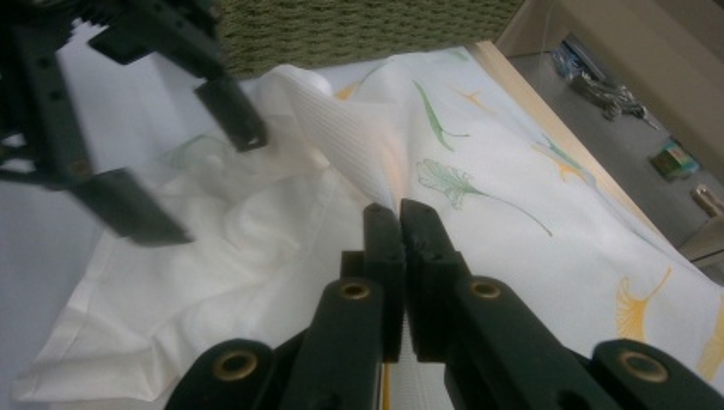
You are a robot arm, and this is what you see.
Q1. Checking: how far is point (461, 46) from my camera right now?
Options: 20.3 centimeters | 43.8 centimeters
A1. 43.8 centimeters

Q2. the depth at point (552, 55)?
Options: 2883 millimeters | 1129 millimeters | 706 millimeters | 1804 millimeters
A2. 1804 millimeters

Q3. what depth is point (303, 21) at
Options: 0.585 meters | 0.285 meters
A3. 0.285 meters

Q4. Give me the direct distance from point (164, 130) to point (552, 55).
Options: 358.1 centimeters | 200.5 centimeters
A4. 200.5 centimeters

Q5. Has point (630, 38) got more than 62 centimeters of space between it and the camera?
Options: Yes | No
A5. Yes

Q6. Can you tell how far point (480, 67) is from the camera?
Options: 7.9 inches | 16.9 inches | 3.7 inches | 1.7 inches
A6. 16.9 inches

